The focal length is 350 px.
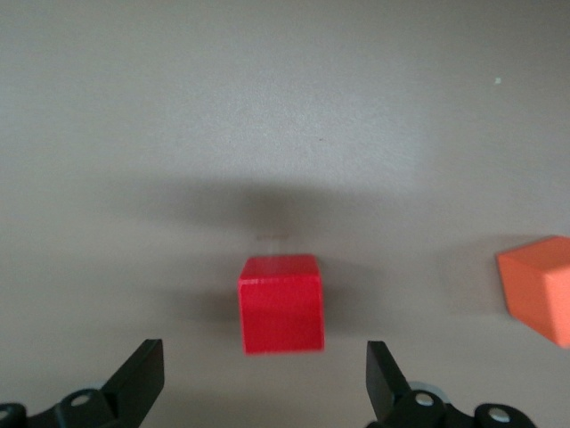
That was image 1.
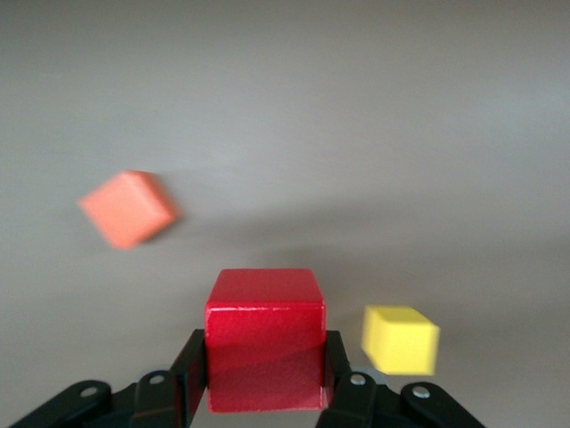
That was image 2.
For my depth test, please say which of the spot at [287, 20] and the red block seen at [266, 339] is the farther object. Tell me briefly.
The spot at [287, 20], I'd say.
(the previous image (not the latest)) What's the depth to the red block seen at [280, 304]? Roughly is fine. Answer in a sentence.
That's 8 inches.
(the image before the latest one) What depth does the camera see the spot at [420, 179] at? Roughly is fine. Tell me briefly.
Depth: 10 inches.
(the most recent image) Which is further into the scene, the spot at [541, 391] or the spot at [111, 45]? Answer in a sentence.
It's the spot at [541, 391].
